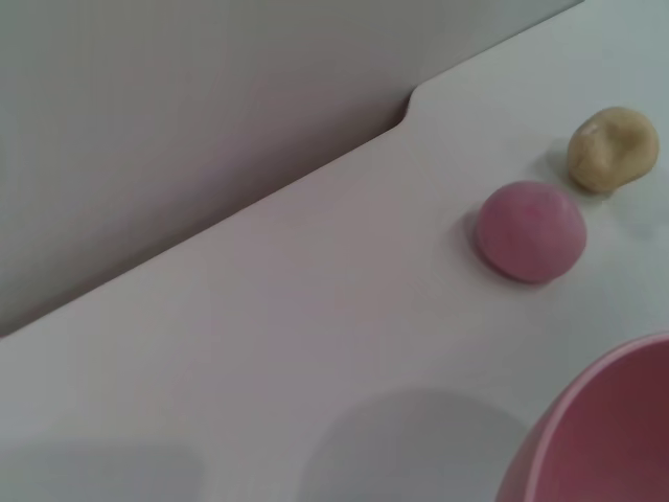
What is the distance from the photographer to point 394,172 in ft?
1.45

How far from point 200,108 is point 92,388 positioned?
0.15 metres

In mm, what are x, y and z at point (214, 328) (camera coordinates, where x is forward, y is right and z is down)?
(337, -60, 40)

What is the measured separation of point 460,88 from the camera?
0.52 meters

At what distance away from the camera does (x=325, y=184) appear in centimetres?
42.2

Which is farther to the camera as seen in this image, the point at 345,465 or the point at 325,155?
the point at 325,155

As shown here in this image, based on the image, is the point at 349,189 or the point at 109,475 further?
the point at 349,189

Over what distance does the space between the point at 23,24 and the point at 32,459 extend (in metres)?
0.18

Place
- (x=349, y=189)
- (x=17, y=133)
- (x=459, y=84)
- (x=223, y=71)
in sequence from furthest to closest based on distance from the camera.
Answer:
(x=459, y=84)
(x=349, y=189)
(x=223, y=71)
(x=17, y=133)

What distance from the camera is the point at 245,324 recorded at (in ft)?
1.12

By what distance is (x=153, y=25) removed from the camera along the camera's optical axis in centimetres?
28.5

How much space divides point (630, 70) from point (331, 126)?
0.31 meters

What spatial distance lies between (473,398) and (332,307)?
0.293ft

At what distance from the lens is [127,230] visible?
0.37 m

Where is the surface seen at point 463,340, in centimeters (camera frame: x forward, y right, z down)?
(36.0, 7.7, 4.9)

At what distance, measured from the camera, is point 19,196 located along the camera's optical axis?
0.965 feet

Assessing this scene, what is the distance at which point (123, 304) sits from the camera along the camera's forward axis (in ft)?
1.11

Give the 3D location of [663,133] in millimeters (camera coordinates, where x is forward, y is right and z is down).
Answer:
(526, 275, -98)

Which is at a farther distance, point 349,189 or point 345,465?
point 349,189

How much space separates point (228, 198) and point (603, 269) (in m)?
0.25

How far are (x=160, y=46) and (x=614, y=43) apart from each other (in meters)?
0.48

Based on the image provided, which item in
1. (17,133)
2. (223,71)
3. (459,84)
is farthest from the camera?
(459,84)

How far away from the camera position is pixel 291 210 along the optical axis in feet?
1.32
